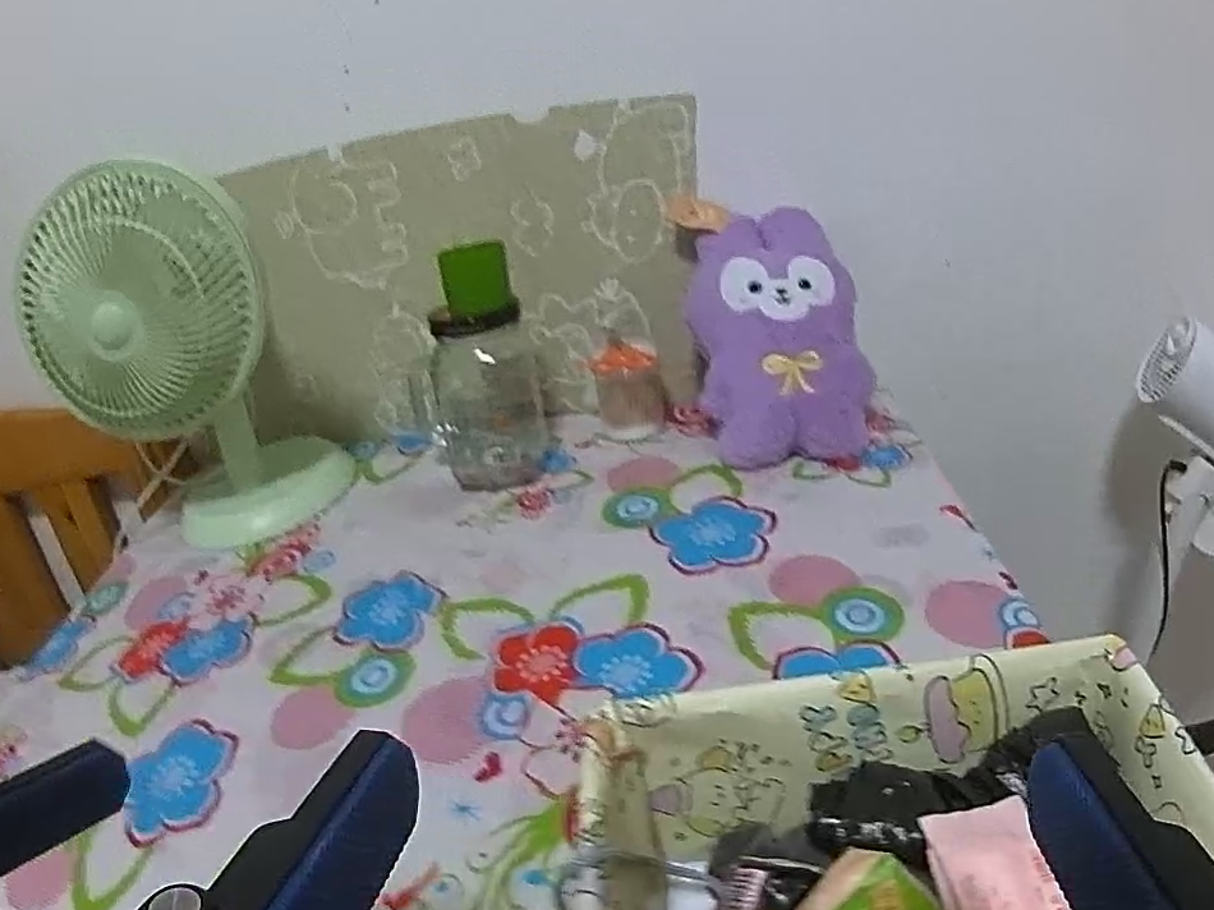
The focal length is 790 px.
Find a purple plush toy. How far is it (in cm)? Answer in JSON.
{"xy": [782, 338], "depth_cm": 58.5}
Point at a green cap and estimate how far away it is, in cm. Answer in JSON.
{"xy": [477, 279], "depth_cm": 53.0}
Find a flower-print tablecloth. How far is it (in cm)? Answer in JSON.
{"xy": [499, 568], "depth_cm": 50.6}
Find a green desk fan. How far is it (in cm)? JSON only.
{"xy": [147, 325], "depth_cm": 41.7}
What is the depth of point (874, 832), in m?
0.230
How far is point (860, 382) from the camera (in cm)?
60.4
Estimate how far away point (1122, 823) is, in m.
0.086
